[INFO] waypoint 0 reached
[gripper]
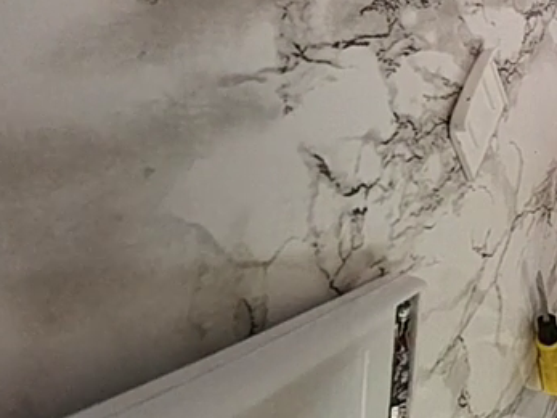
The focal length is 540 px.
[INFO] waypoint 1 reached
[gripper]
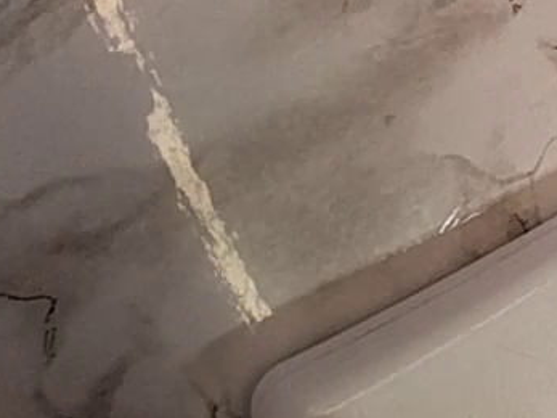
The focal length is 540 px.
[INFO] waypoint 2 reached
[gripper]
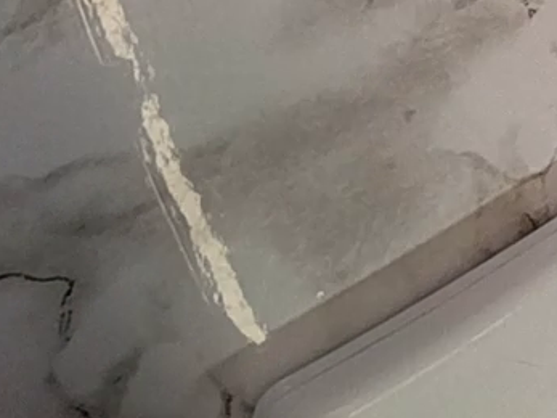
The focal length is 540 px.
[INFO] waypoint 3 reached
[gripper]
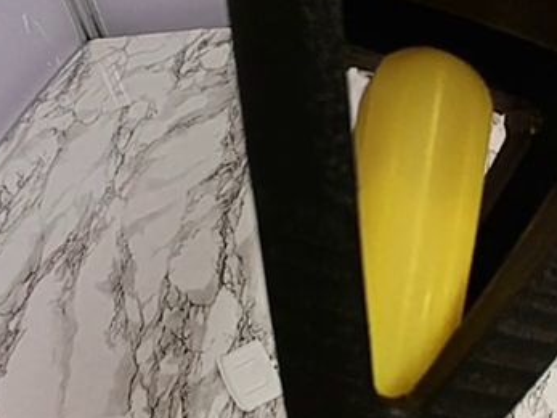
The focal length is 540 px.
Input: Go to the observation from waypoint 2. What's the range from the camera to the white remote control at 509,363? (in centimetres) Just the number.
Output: 9.4
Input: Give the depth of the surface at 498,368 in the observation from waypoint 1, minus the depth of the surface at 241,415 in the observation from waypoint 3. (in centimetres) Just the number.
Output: -25.9
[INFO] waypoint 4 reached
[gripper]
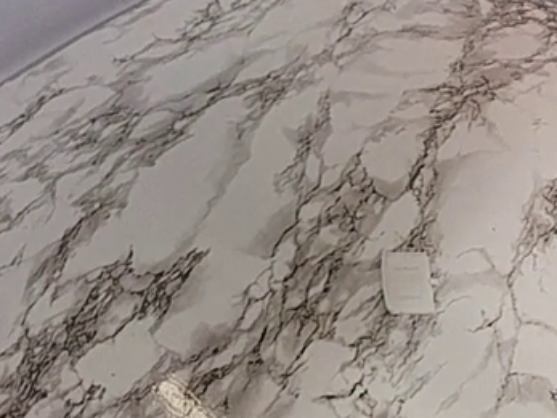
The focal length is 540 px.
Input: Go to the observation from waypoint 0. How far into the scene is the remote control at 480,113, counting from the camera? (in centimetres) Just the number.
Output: 20.5
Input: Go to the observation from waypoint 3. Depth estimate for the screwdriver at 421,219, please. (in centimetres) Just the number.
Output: 5.6
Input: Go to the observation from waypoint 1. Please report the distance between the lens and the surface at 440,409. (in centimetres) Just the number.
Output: 9.0
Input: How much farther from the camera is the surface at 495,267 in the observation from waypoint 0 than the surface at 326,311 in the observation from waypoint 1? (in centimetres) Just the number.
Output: 13.8
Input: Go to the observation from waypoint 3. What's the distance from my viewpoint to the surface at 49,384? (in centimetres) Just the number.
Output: 40.0
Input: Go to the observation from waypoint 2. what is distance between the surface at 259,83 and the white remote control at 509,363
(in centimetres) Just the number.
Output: 6.9
